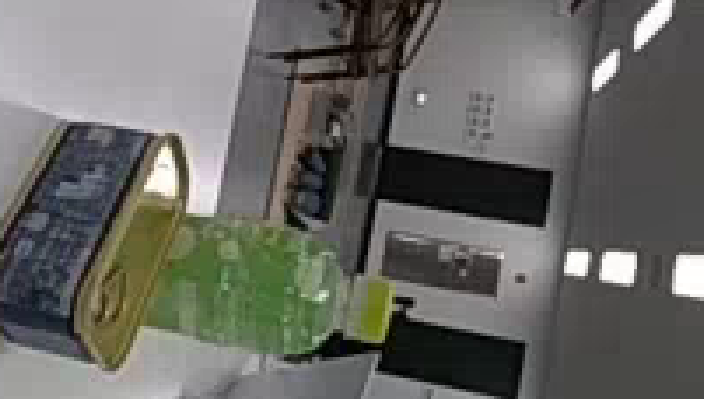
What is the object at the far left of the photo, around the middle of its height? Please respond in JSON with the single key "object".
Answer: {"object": "tin can"}
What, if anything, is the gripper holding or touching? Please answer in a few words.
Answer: No gripper is visible.
Can you measure the spot at (320, 103) to the green bottle at (243, 285)? I need it in cm.
Answer: 485
Ranking the spot at (320, 103) and the green bottle at (243, 285) by distance from the camera, which comes out farther?
Answer: spot at (320, 103)
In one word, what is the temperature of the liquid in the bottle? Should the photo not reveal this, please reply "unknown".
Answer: Unknown
